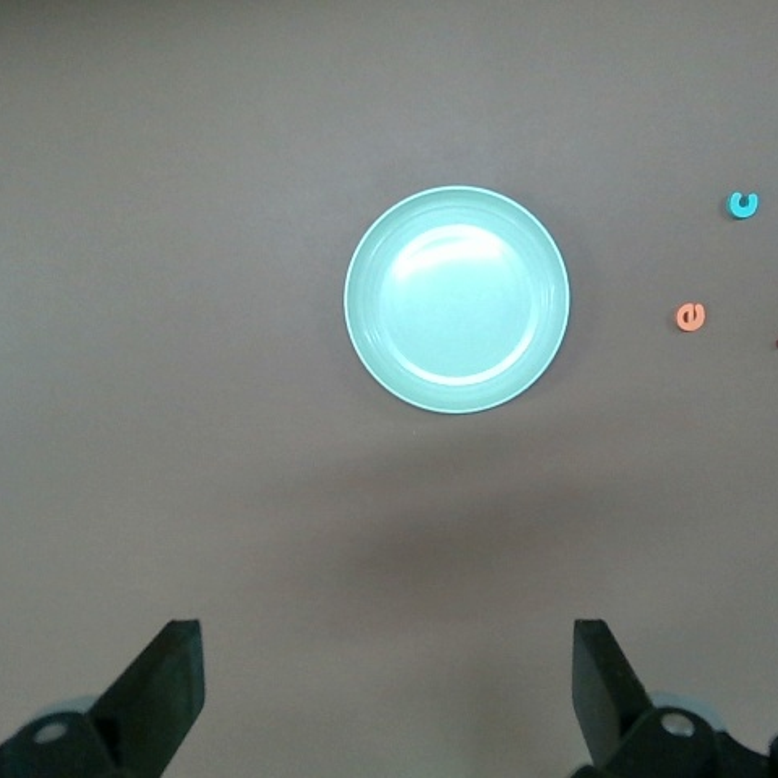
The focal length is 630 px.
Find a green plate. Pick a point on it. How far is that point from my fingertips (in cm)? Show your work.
Where the fingertips would meet: pixel (390, 633), depth ≈ 16.4 cm
Green plate: pixel (454, 282), depth ≈ 56.6 cm
Forward = object depth - fingertip depth = 56.6 - 16.4 = 40.2 cm
Right of the fingertips ≈ 3.3 cm
Down from the fingertips ≈ -16.4 cm
Distance = sqrt(forward^2 + right^2 + down^2) = sqrt(40.2^2 + 3.3^2 + (-16.4)^2) = 43.5 cm
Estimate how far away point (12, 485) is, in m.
0.605
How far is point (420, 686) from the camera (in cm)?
63.0
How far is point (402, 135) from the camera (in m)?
0.554
